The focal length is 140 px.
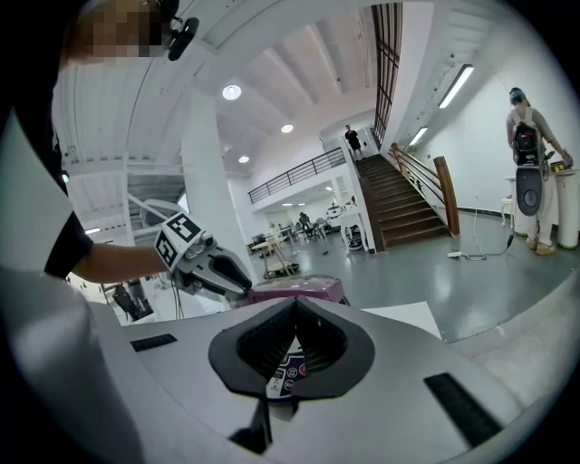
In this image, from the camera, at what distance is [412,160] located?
255.7 cm

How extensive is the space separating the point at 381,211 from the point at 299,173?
4.877m

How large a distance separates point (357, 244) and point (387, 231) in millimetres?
646

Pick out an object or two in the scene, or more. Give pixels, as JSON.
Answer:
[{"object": "lid", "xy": [299, 291]}]

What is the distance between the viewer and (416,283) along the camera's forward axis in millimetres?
1064

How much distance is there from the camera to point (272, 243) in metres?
2.172

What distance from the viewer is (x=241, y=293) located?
8.58 inches

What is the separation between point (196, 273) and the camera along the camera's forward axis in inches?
7.79

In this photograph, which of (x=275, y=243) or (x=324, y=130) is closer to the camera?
(x=275, y=243)

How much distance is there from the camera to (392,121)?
2.360m

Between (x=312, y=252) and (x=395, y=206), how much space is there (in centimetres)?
232.9

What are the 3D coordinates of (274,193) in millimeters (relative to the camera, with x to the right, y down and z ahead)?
(-1236, -2006, 7241)

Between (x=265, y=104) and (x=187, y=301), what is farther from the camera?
(x=265, y=104)

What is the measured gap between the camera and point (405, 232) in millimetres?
2157

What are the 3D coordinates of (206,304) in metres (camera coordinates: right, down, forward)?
(-1.001, 0.815, 1.242)

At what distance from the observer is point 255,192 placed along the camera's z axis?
7828 millimetres

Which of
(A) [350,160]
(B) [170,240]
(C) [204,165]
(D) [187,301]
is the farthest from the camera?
(A) [350,160]

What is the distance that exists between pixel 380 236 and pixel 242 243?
82.15 inches
